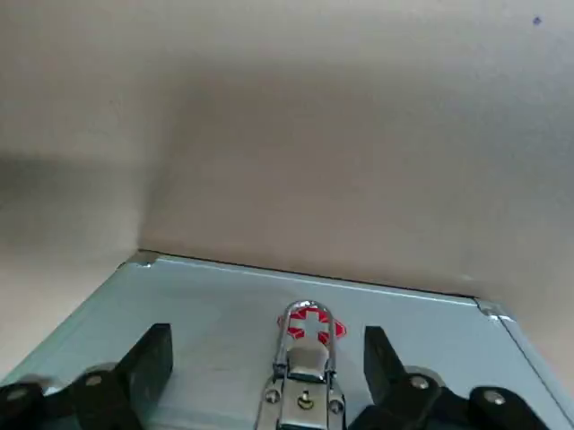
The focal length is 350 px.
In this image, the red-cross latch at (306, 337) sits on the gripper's right.
